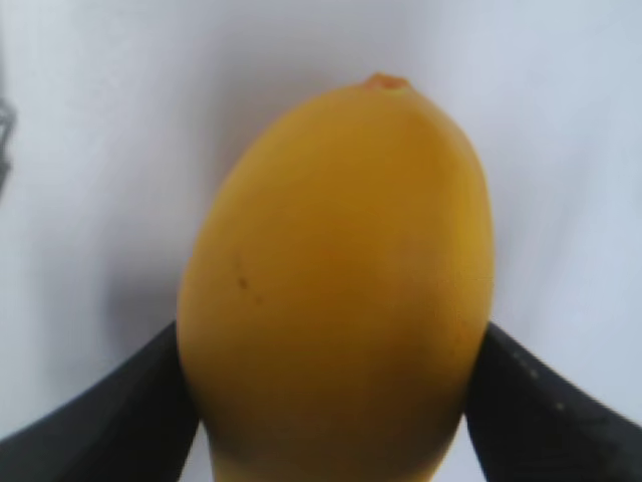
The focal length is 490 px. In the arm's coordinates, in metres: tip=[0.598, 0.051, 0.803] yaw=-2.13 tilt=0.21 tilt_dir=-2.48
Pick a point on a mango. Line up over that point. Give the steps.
Mango: pixel (341, 281)
Where the gripper would land: (332, 368)
Gap right in the picture ≈ -0.004 m
Gap up in the picture ≈ 0.040 m
Picture right, in the arm's axes = (cos(yaw), sin(yaw)) = (cos(-2.13), sin(-2.13)) = (-0.531, -0.848)
Picture up, in the arm's axes = (-sin(yaw), cos(yaw)) = (0.848, -0.531)
Move = gap right * picture right + gap up * picture up = -0.004 * (-0.531, -0.848) + 0.040 * (0.848, -0.531) = (0.036, -0.018) m
Target = tip + move = (0.598, 0.051) + (0.036, -0.018) = (0.634, 0.033) m
Length of the move = sqrt(0.036^2 + (-0.018)^2) = 0.040 m
Already lined up (within 0.02 m)? 0.040 >= 0.02, so no
